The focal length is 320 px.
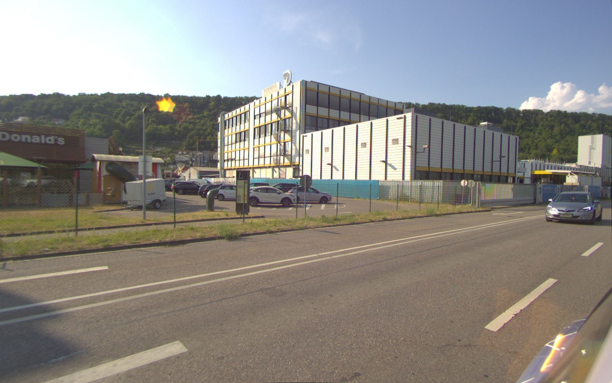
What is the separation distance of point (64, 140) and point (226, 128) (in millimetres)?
52976

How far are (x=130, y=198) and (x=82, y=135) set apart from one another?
13.3 m

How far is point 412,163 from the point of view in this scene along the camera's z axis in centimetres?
2830

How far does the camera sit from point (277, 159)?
54497 millimetres

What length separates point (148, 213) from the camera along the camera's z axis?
1746 cm

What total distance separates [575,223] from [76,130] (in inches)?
1410

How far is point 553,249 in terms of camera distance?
7836mm

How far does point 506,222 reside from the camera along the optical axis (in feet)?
45.9

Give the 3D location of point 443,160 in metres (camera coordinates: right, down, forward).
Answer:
(16.78, -3.15, 37.47)

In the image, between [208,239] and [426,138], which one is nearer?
[208,239]

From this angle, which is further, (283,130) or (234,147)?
(234,147)

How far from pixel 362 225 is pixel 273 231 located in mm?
3846

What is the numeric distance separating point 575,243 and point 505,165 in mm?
43707

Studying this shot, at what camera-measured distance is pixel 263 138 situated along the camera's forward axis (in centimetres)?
6315

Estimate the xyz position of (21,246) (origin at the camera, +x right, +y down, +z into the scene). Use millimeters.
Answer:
(-6094, 1227, 6883)

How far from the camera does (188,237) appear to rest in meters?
8.75

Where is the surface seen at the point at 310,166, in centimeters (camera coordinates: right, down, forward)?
(136, -329, 4978)

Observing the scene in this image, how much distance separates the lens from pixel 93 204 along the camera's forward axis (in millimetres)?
20820

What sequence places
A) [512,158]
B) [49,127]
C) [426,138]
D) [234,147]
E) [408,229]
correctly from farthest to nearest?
[234,147] > [512,158] > [426,138] > [49,127] > [408,229]

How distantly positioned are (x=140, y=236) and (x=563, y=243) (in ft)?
37.7

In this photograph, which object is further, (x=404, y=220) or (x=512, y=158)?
(x=512, y=158)

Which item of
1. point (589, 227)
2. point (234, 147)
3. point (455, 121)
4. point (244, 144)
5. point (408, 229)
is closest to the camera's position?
point (408, 229)

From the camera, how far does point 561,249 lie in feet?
25.9
